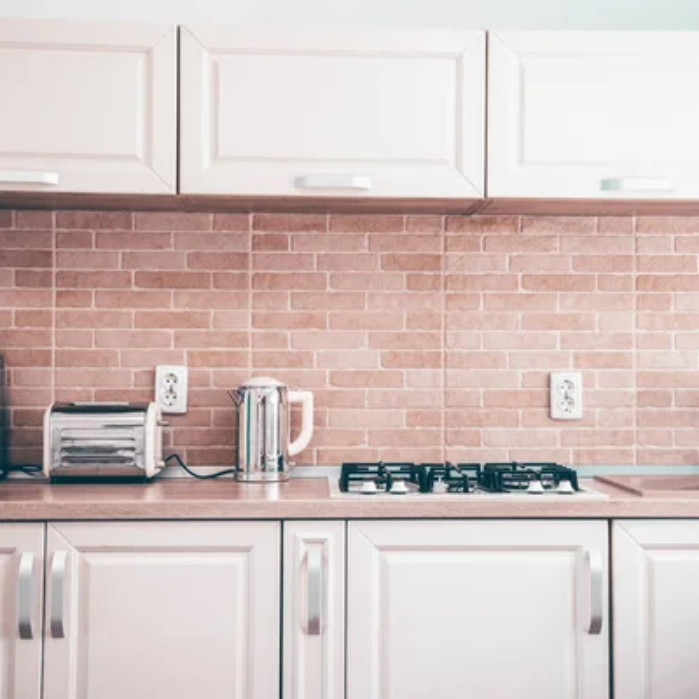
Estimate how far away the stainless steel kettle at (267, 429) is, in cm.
225.8
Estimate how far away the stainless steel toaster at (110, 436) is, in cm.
221.9
